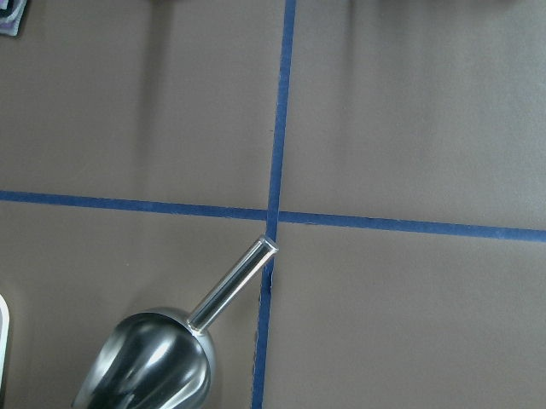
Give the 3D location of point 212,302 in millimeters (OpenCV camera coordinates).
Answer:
(-50, 79, 316)

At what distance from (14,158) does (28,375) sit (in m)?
0.21

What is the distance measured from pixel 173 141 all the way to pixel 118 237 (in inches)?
4.18

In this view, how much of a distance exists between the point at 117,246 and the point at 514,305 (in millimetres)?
364

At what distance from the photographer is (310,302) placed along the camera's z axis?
0.36 metres

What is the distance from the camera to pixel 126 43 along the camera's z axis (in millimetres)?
390

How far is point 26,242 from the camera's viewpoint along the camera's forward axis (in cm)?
38.4

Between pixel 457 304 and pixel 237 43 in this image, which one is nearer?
pixel 457 304

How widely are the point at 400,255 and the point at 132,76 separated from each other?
0.31 metres

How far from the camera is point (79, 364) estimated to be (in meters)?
0.37

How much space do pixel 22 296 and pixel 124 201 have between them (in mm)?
136

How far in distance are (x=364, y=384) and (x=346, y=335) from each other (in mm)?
45

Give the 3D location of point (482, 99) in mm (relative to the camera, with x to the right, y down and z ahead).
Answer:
(189, -94, 357)

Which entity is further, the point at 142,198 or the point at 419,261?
the point at 142,198

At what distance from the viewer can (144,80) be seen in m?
0.39

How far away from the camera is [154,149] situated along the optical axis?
0.38 m

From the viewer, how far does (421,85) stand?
14.27 inches

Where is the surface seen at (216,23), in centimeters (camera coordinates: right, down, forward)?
(-5.6, -17.5, 38.4)

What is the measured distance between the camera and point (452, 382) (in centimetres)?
34.2

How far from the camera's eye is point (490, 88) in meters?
0.36

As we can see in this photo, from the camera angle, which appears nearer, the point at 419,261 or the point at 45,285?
the point at 419,261
